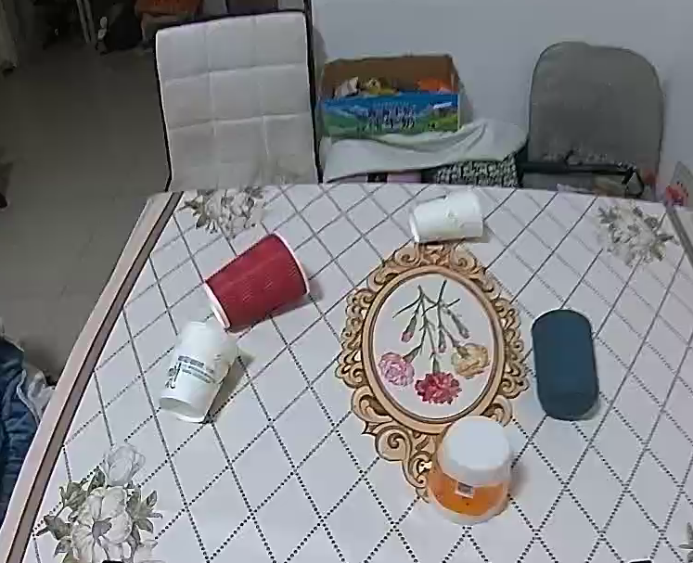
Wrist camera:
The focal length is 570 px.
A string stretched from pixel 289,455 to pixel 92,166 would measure 2.39 m.
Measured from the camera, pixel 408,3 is 1.35 m away.
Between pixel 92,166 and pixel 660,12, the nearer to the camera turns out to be pixel 660,12.
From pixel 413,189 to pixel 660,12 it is 1.00 m.
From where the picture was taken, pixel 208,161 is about 1.48 m away.
